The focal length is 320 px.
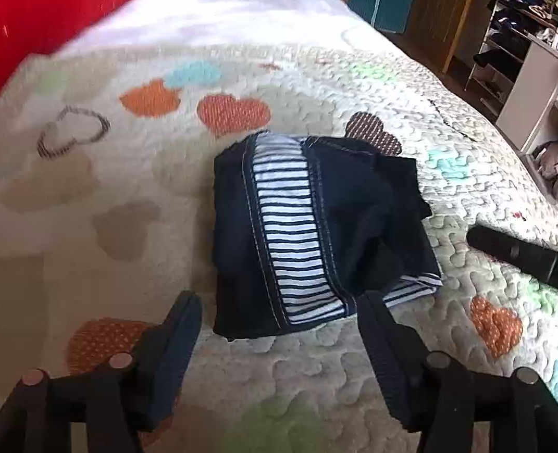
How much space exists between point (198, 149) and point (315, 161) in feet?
0.491

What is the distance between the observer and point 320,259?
19.8 centimetres

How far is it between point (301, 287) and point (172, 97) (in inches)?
12.64

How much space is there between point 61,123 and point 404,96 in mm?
510

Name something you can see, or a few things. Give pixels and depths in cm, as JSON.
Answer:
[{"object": "pants", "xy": [313, 226], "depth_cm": 20.7}, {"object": "heart-patterned quilt", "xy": [74, 226], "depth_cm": 23.7}]

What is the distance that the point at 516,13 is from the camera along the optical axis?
4.168 feet

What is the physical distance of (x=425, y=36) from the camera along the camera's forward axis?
229.5cm

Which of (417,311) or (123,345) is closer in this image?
(123,345)

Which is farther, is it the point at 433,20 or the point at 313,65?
the point at 433,20

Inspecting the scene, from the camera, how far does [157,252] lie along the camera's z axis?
0.235m

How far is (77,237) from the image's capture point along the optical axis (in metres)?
0.231

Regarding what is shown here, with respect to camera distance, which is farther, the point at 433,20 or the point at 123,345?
the point at 433,20

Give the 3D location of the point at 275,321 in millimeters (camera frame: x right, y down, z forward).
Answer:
(-2, 55, 180)

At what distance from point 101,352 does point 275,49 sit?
0.559 meters

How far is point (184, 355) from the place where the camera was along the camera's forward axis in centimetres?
9.4

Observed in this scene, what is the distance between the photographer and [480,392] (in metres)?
0.064

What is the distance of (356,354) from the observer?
202mm

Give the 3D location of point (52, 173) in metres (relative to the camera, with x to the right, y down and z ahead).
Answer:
(-0.241, -0.053, 0.275)
